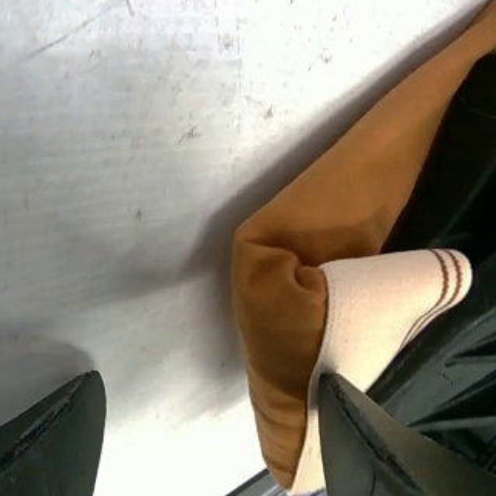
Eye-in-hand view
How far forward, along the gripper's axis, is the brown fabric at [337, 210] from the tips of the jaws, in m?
0.04 m
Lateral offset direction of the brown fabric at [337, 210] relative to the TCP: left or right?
Right
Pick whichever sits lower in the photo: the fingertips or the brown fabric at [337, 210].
The fingertips
